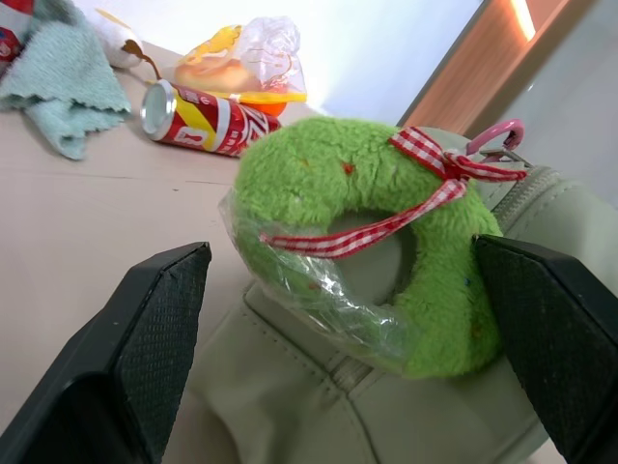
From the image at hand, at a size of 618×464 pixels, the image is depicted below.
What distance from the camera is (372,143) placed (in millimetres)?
100

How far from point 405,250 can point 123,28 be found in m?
0.429

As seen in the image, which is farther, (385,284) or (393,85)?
(393,85)

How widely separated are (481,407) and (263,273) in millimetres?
65

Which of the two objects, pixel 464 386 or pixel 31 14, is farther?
pixel 31 14

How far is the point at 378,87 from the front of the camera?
1.047 m

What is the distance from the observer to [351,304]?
9.0 cm

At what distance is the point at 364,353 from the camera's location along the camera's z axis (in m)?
0.091

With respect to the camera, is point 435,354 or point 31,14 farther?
point 31,14

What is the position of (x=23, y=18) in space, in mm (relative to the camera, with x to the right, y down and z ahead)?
(-195, -146, 256)

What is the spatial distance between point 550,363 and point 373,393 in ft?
0.158

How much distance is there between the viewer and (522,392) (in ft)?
0.304

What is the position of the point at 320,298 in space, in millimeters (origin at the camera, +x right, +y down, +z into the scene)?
(3, 16, 92)

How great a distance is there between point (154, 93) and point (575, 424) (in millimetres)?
359

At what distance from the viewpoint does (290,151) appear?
3.85 inches

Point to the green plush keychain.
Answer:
(310,180)

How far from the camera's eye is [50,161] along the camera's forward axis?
0.248m

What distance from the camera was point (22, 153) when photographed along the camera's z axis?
0.787 ft
